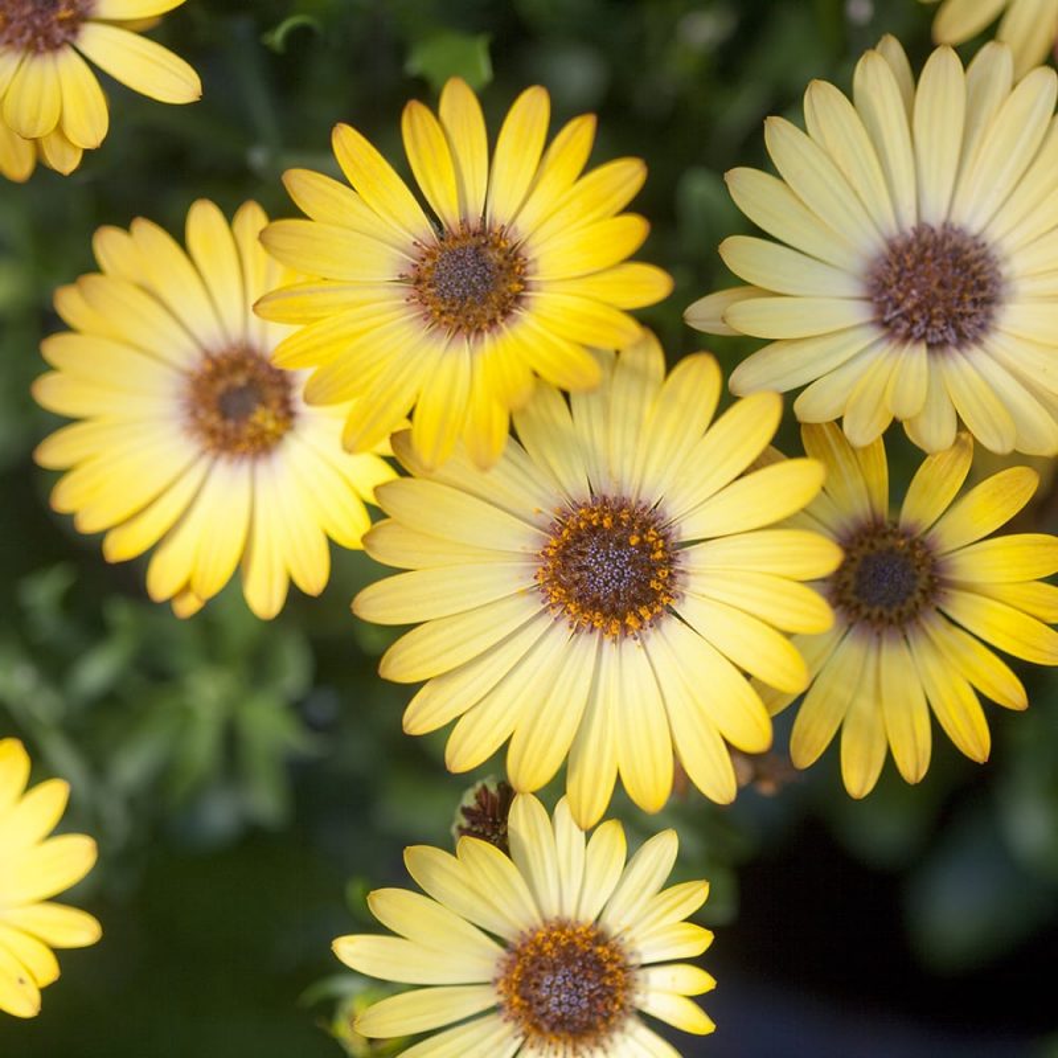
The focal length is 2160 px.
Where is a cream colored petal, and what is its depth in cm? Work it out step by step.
Location: (889, 131)
Endpoints: (868, 52), (911, 226)
Apparent span = sqrt((911 - 868)**2 + (226 - 52)**2) = 179 px
Actual span ~ 2.0 cm
Depth = focal length * actual span / apparent span = 2160 * 2.0 / 179 = 24.1 cm
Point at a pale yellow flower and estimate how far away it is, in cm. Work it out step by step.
Location: (196, 418)
Endpoints: (117, 228), (275, 612)
Apparent span = sqrt((275 - 117)**2 + (612 - 228)**2) = 415 px
Actual span ~ 5.0 cm
Depth = focal length * actual span / apparent span = 2160 * 5.0 / 415 = 26.0 cm
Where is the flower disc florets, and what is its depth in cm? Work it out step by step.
Location: (936, 286)
Endpoints: (868, 277), (1001, 295)
Apparent span = sqrt((1001 - 868)**2 + (295 - 277)**2) = 134 px
Actual span ~ 1.5 cm
Depth = focal length * actual span / apparent span = 2160 * 1.5 / 134 = 24.2 cm
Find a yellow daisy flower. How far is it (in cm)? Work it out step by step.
Location: (603, 583)
Endpoints: (405, 726), (813, 460)
Apparent span = sqrt((813 - 405)**2 + (726 - 460)**2) = 487 px
Actual span ~ 5.3 cm
Depth = focal length * actual span / apparent span = 2160 * 5.3 / 487 = 23.5 cm
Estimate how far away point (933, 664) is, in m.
0.239
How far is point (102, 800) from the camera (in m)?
0.295
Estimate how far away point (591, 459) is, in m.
0.236
